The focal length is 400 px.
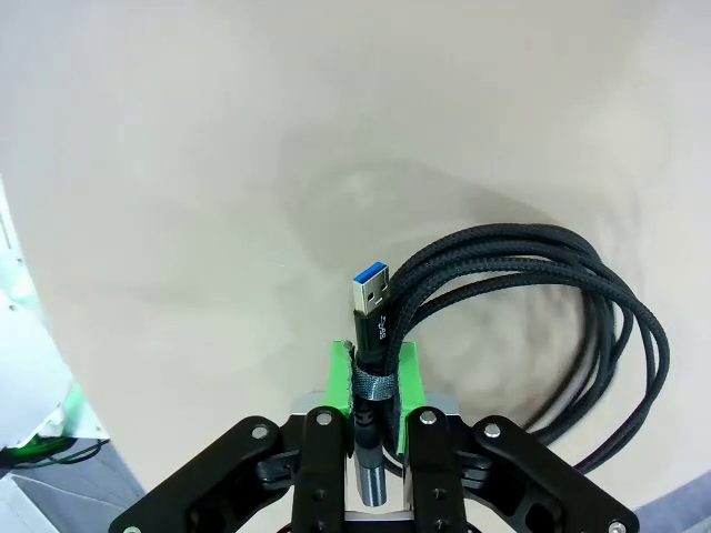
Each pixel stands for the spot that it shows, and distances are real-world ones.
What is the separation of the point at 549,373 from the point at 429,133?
13.3 centimetres

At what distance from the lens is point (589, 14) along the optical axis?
12.4cm

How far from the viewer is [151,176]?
15.5 centimetres

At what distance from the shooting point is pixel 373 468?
0.148 metres

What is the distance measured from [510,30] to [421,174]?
72 millimetres

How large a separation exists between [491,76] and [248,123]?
98 mm

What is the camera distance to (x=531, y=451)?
0.093 metres

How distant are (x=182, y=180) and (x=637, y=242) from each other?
0.211 meters

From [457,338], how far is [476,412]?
0.048 metres

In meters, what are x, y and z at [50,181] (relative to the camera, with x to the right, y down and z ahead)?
(-0.153, -0.050, 0.155)

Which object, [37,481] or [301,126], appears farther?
[37,481]

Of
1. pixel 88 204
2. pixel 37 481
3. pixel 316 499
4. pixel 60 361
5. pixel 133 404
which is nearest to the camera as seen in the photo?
pixel 316 499

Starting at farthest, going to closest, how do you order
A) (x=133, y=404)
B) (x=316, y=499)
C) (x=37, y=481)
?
(x=37, y=481) → (x=133, y=404) → (x=316, y=499)

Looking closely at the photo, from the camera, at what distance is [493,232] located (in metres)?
0.141

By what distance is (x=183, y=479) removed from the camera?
3.35 inches

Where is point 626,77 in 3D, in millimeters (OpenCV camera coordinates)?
(120, -91, 133)

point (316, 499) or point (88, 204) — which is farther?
point (88, 204)

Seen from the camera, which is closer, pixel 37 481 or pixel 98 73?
pixel 98 73

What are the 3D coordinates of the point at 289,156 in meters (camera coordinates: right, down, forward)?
(-0.026, -0.049, 0.152)

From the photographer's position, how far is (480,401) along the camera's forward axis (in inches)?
7.60

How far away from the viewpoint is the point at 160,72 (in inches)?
5.44

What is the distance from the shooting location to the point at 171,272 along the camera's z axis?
0.171 m
